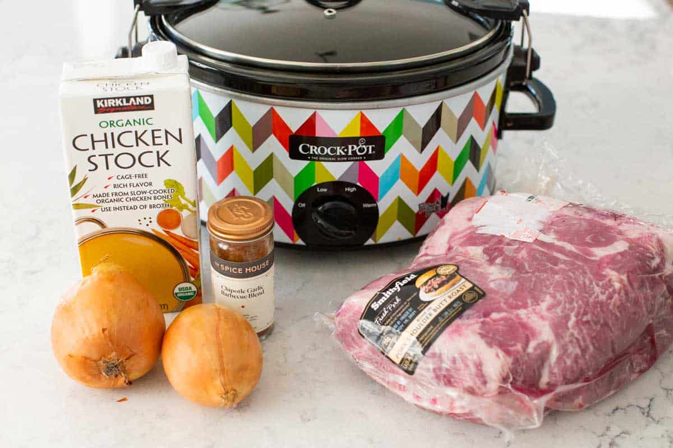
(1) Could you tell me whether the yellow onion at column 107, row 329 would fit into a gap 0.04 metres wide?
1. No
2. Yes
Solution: 1
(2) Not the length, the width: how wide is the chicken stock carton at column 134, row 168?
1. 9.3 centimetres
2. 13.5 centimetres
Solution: 1
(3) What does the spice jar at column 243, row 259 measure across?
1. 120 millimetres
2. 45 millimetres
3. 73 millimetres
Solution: 2
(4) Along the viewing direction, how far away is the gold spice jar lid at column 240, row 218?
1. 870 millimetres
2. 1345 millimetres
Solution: 1
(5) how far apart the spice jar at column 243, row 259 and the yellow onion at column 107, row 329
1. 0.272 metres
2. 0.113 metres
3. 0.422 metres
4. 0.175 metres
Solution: 2
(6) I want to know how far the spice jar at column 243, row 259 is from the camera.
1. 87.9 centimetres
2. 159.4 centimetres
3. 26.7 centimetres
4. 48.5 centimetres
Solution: 1
